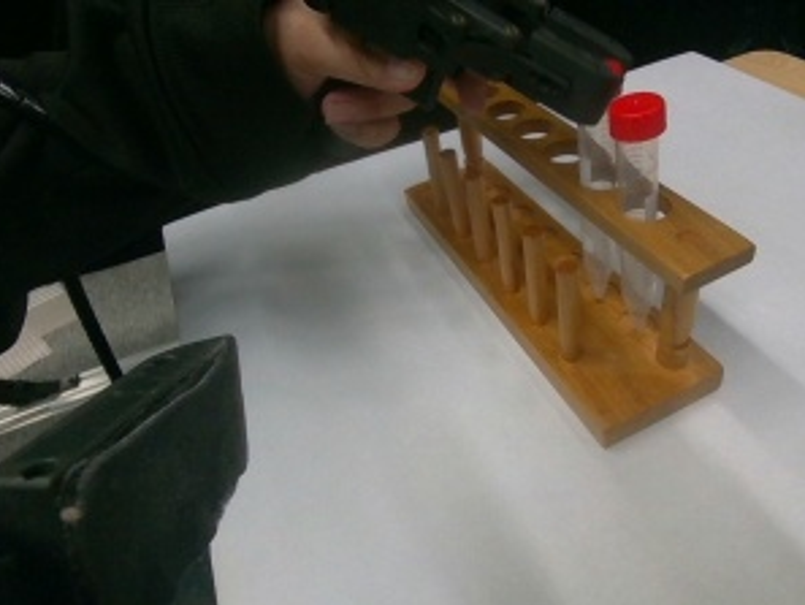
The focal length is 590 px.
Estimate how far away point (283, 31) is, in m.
0.252
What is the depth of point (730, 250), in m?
0.224
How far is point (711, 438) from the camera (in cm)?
26.5
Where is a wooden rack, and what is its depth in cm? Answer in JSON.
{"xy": [630, 373], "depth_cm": 27.8}
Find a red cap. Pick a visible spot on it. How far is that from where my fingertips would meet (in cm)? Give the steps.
Where the fingertips would meet: at (517, 359), depth ≈ 11.2 cm
Red cap: at (638, 107), depth ≈ 21.7 cm
Forward = object depth - fingertip depth = 21.7 - 11.2 = 10.5 cm
Right of the fingertips ≈ 5.3 cm
Down from the fingertips ≈ -8.7 cm
Distance = √(forward² + right² + down²) = √(10.5² + 5.3² + (-8.7)²) = 14.6 cm
